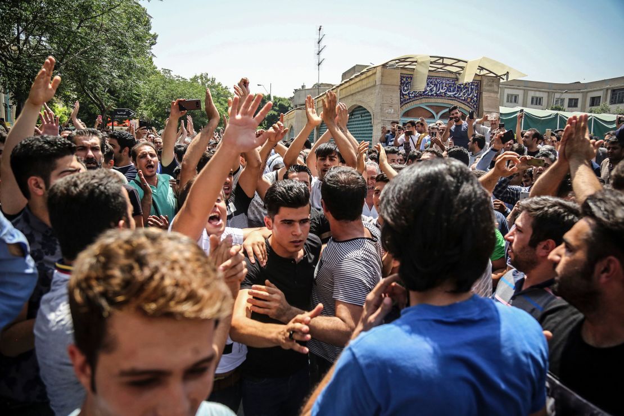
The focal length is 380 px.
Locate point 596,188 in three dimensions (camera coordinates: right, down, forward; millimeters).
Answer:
(1693, -119, 2270)

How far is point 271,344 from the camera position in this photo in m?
1.88

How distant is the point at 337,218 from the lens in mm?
2461

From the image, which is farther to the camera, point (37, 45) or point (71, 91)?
point (71, 91)

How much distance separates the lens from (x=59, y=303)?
1.43 meters

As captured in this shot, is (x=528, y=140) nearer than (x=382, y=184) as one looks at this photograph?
No

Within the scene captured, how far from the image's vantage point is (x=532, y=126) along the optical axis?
21031mm

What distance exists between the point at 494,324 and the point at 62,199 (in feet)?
5.55

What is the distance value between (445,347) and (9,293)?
174 centimetres

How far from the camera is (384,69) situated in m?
19.6

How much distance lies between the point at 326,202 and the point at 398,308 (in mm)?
1122

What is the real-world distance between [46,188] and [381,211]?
6.92 feet

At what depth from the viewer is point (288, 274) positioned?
94.0 inches

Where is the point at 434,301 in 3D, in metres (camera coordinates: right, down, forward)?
(0.37, 0.28, 1.16)

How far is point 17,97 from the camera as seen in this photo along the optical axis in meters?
13.2

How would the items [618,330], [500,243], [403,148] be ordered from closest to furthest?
[618,330]
[500,243]
[403,148]

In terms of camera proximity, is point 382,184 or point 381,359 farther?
point 382,184

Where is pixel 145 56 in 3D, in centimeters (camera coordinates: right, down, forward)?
(-971, -882, 2223)

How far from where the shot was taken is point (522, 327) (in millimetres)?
1192

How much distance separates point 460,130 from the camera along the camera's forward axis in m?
10.4

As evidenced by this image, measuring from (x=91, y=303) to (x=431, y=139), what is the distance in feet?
30.5

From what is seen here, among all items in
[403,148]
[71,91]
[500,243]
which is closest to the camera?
[500,243]

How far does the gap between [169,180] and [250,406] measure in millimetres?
3370
